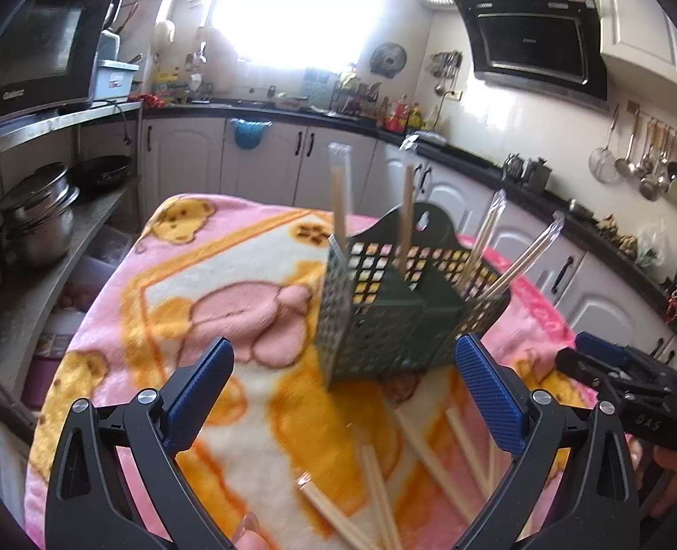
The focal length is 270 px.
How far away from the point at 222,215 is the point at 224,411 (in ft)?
1.265

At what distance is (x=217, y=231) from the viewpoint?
430mm

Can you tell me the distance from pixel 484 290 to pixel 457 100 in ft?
5.873

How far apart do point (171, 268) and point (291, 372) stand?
223mm

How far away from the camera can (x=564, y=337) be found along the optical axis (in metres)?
0.378

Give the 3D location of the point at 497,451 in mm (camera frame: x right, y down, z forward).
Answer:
(158, 179, 197)

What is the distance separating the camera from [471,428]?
222mm

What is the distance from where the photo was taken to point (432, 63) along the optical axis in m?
1.535

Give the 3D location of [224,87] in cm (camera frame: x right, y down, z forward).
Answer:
(-72.2, -117.2, 132.3)

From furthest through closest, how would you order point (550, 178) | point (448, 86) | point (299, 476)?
point (448, 86) → point (550, 178) → point (299, 476)

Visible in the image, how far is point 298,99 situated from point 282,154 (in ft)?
1.643

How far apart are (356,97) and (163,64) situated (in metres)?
1.322

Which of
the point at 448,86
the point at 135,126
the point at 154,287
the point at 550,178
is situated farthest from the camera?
the point at 448,86

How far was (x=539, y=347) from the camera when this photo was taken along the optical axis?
327mm

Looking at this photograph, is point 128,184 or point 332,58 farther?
point 332,58

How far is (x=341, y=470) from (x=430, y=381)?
139 mm

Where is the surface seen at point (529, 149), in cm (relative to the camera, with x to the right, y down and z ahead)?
(100.9, -65.7, 107.8)

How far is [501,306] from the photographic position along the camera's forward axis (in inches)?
9.48

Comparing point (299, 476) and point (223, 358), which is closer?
point (223, 358)

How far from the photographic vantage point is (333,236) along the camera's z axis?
0.228m

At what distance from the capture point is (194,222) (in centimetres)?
44.3

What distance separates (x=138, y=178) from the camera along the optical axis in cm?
96.1

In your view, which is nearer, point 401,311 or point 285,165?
point 401,311
